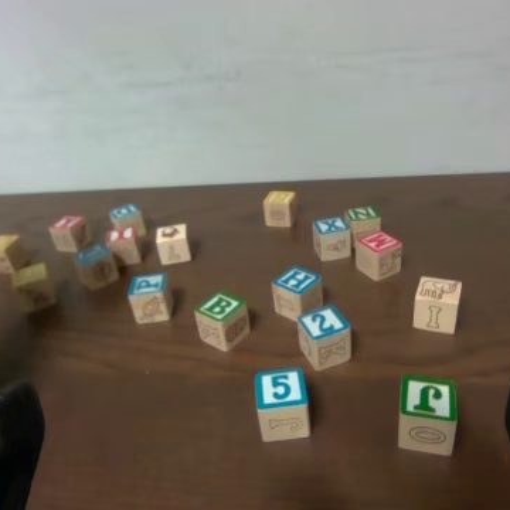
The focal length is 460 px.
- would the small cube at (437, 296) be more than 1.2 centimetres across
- Yep.
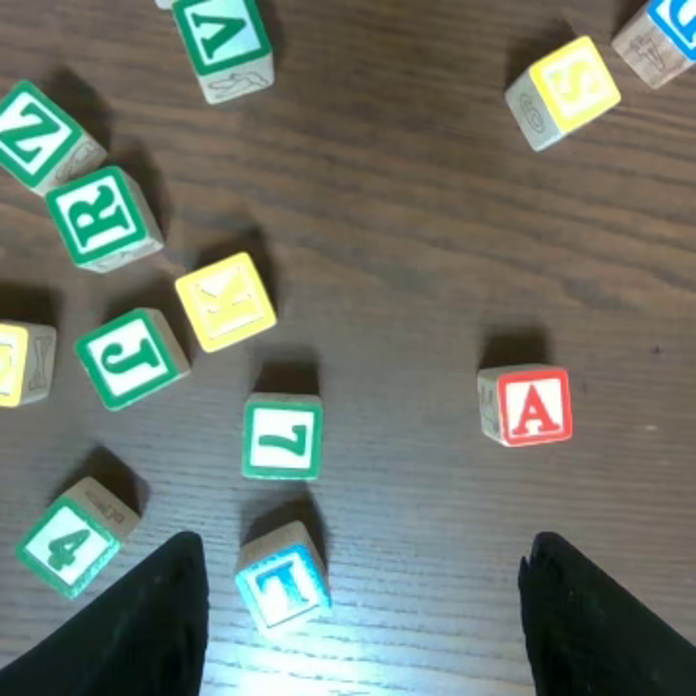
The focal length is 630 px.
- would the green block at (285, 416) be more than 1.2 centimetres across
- Yep.
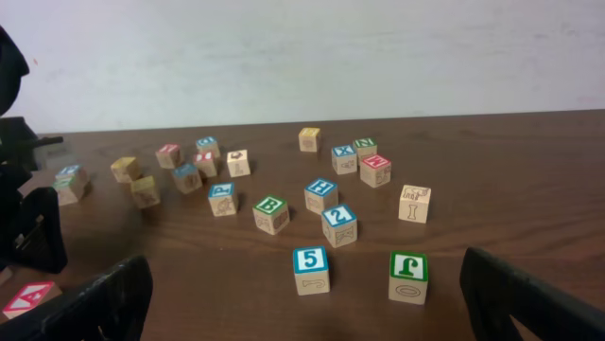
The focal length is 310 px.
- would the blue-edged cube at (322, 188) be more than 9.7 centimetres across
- Nope.
